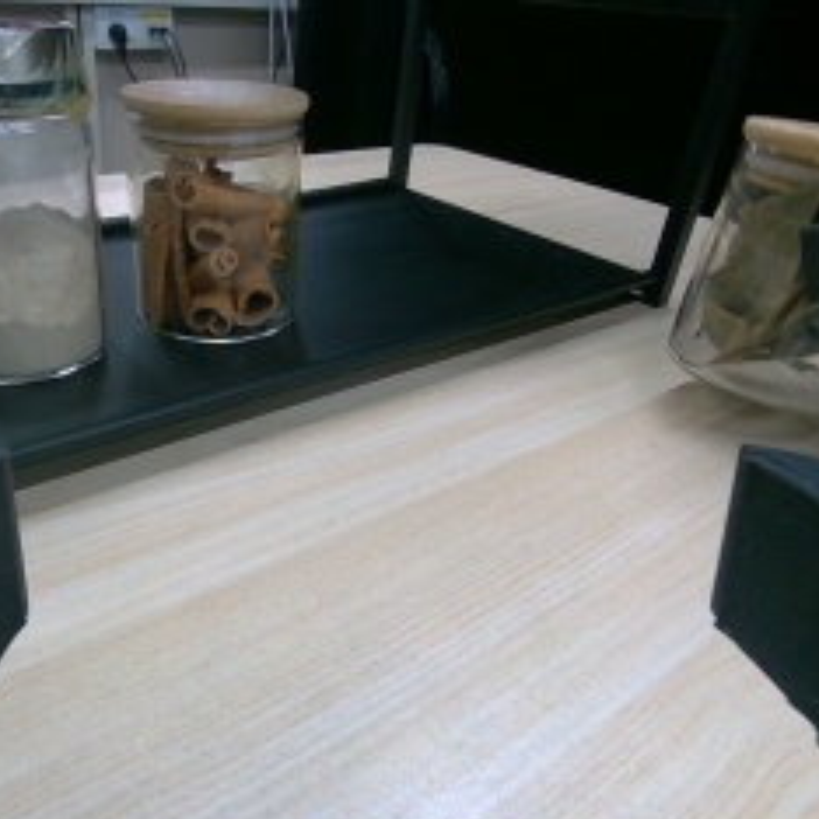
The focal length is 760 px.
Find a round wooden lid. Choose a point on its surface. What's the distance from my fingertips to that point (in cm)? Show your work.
Where the fingertips would meet: at (372, 471), depth ~ 11.4 cm
Round wooden lid: at (176, 103), depth ~ 28.1 cm
Forward = object depth - fingertip depth = 28.1 - 11.4 = 16.7 cm
Right of the fingertips ~ -5.8 cm
Down from the fingertips ~ -12.5 cm
Distance = sqrt(forward**2 + right**2 + down**2) = sqrt(16.7**2 + (-5.8)**2 + (-12.5)**2) = 21.7 cm
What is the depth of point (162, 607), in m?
0.20
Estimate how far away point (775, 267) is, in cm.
25.7
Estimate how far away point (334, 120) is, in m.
1.24
